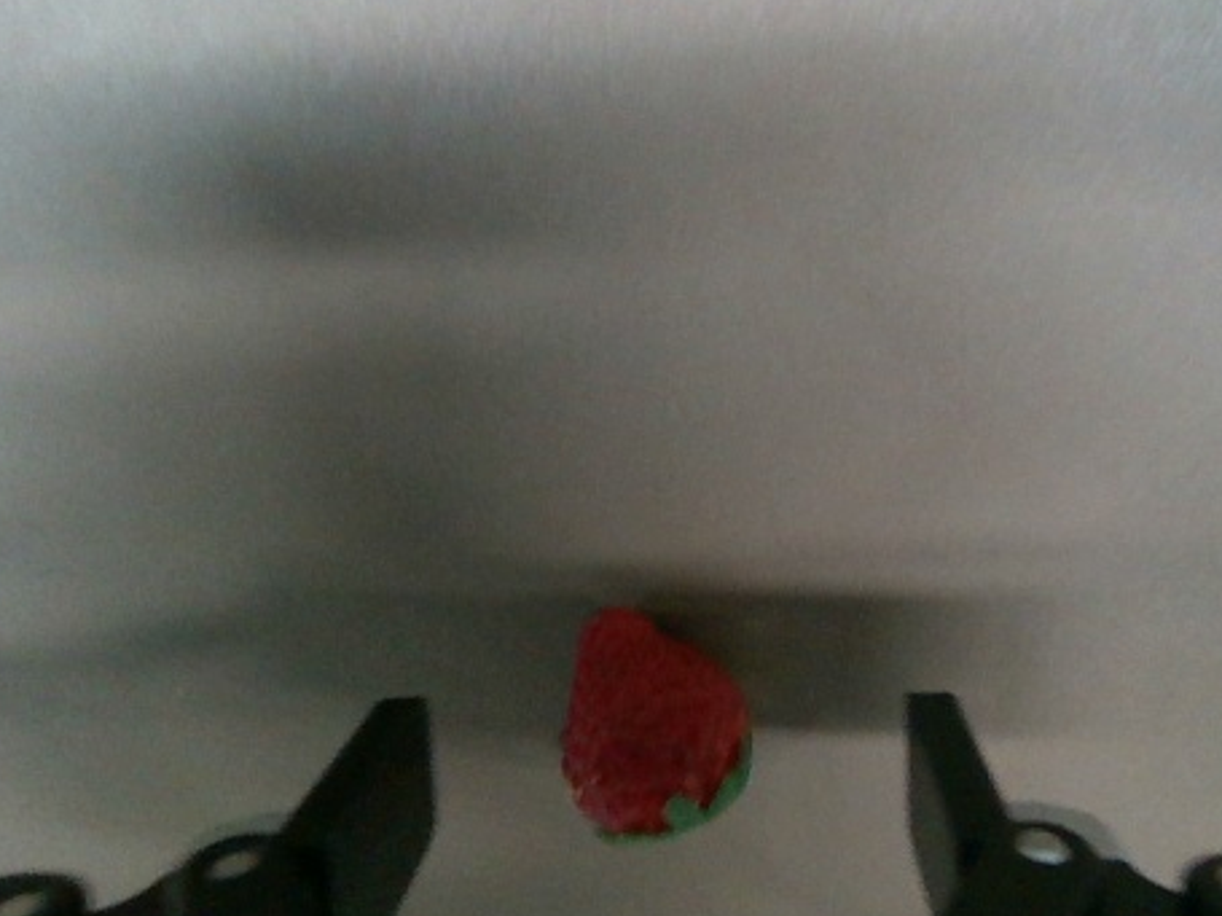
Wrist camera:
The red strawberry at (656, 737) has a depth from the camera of 0.16 m.
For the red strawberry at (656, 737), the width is 0.03 m.
